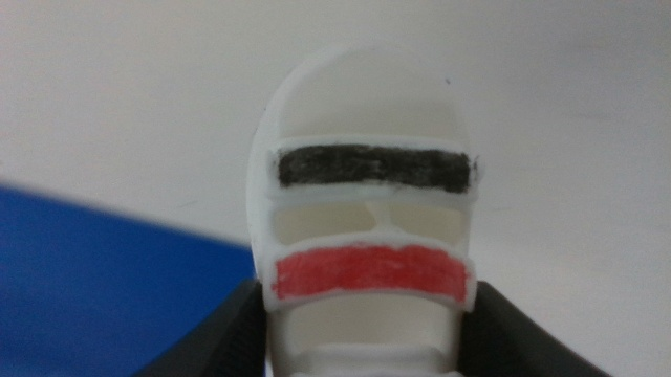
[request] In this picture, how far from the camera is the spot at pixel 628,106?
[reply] approx. 20.4 centimetres
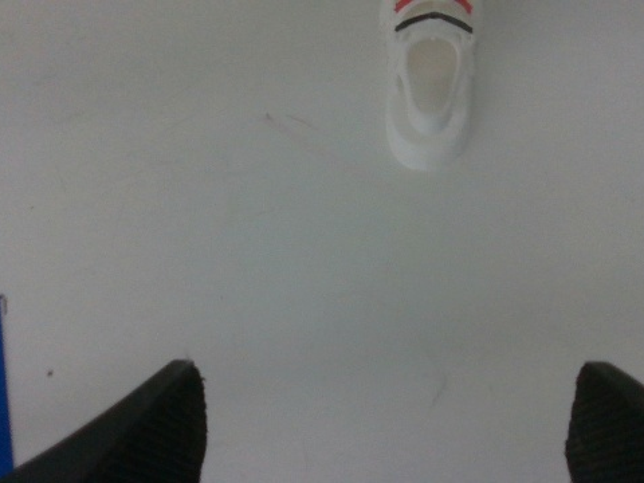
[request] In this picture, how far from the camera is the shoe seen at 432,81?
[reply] approx. 35.1 centimetres
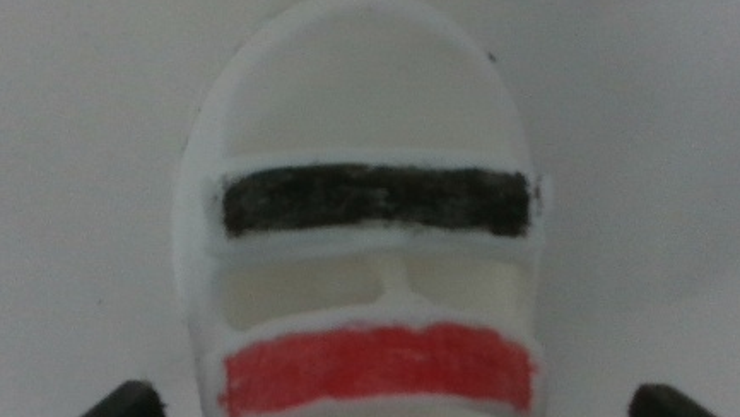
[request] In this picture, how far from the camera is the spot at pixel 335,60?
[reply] approx. 11.4 centimetres
